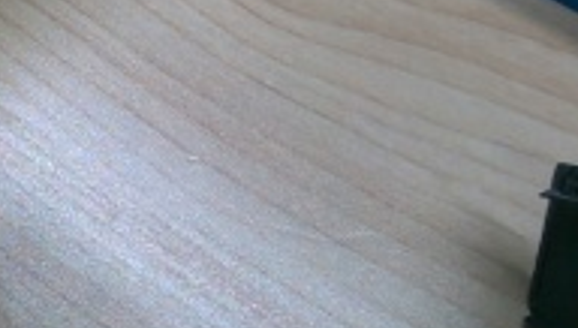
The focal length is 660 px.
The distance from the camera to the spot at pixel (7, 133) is 105mm.
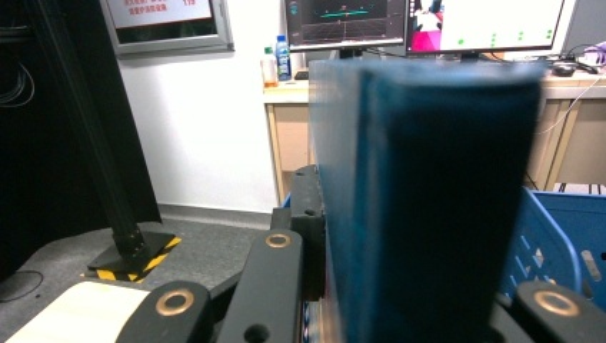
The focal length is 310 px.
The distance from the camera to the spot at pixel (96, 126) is 1315mm.
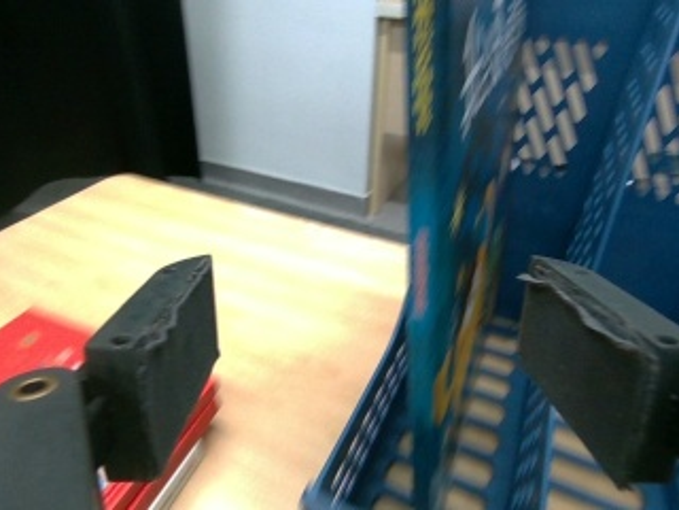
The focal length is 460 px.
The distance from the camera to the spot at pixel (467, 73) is 137mm.
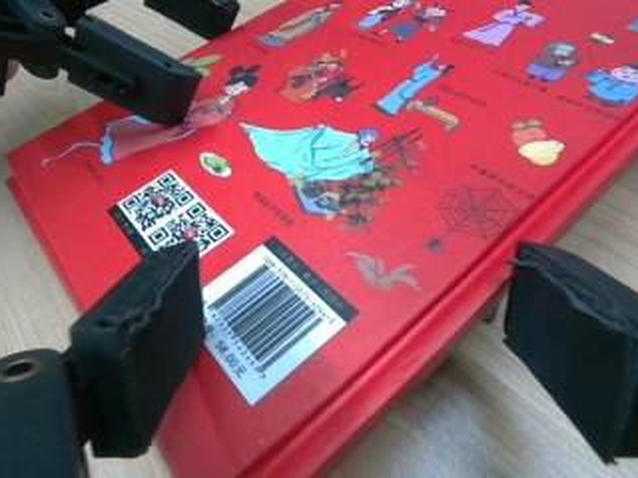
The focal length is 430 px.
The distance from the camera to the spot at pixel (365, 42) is 175mm.
